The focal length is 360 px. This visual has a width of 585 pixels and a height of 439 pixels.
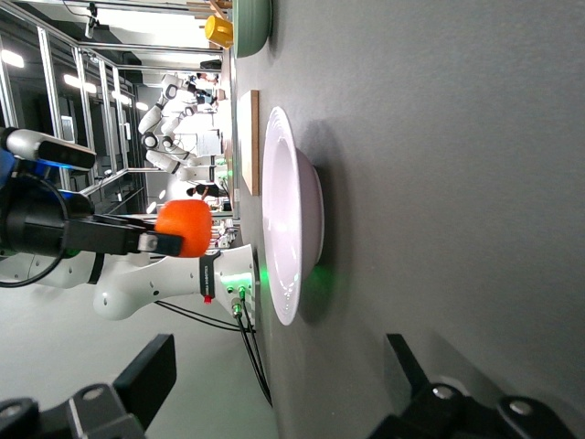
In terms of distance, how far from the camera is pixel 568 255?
0.322 ft

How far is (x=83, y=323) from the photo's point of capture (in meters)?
1.032

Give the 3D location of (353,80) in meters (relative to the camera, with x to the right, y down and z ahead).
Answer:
(0.040, -0.097, 0.245)

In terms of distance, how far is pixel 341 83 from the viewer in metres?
0.267

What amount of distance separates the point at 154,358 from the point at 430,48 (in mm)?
172

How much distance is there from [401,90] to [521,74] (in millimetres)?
76

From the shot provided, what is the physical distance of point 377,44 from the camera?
206mm

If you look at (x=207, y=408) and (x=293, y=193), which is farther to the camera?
(x=207, y=408)

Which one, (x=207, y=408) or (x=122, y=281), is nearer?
(x=207, y=408)

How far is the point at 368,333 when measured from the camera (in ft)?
0.763

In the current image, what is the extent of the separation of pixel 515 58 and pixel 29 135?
0.395 m

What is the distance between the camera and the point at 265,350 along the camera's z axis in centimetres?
80.4

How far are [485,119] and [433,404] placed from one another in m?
0.097

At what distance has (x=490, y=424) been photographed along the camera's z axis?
0.096 metres

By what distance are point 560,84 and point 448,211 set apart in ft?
0.203

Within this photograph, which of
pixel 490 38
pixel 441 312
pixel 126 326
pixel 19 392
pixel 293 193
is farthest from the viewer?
pixel 126 326

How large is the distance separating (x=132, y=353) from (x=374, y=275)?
2.958 ft

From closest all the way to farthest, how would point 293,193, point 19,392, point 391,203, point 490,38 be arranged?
point 490,38
point 391,203
point 293,193
point 19,392

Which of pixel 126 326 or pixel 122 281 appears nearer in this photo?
pixel 122 281

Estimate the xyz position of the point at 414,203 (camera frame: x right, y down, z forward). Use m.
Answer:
(0.059, -0.009, 0.174)

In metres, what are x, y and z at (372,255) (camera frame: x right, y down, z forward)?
(0.049, 0.022, 0.224)

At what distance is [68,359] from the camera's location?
901 millimetres

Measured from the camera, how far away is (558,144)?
0.327 ft
